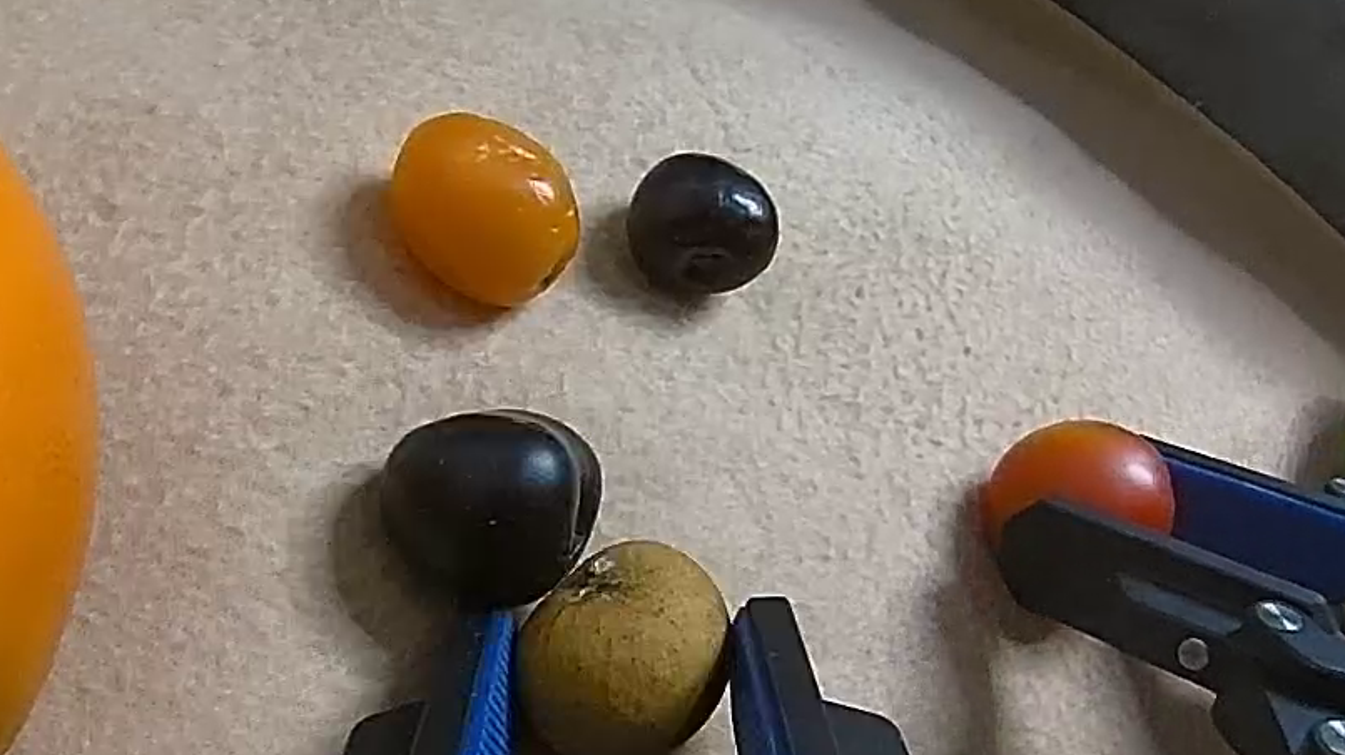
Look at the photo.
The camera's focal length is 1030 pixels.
(1) Measuring each object's horizontal distance from the right edge of the image, which is closer, the red tomato @ (x=1095, y=465) or the small orange tomato @ (x=482, y=209)?
Solution: the red tomato
(2) If the red tomato @ (x=1095, y=465) slides right in the image, does the sideways gap between it and the small orange tomato @ (x=482, y=209) get smaller?
Solution: no
